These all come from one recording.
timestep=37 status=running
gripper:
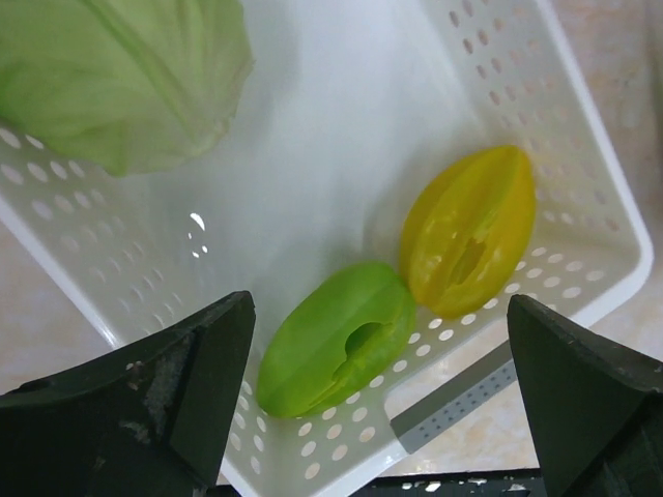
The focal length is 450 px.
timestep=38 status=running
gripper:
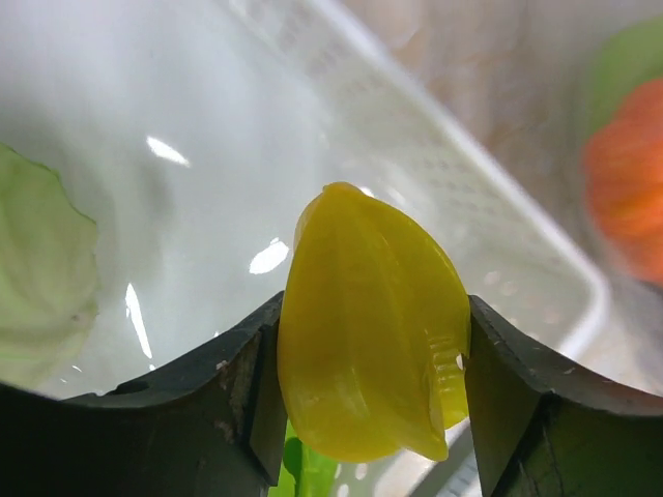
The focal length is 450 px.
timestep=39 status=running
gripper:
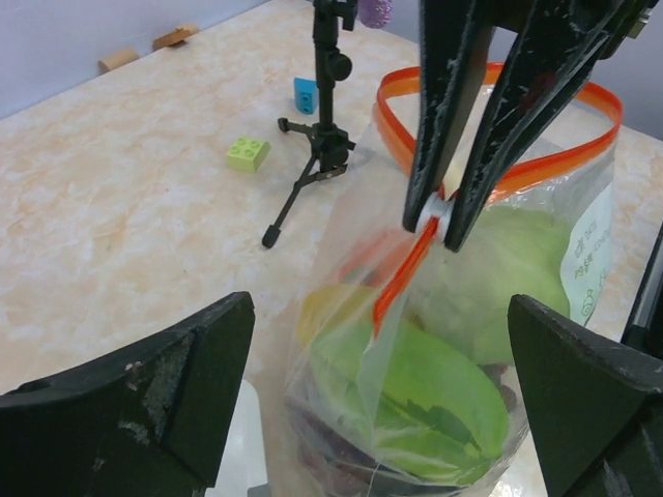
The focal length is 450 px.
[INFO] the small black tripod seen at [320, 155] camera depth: 45.1 cm
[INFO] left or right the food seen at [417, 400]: right
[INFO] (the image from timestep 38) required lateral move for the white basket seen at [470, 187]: right
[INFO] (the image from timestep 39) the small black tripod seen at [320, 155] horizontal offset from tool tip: left: 5.7 cm
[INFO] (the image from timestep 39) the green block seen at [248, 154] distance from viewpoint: 49.0 cm
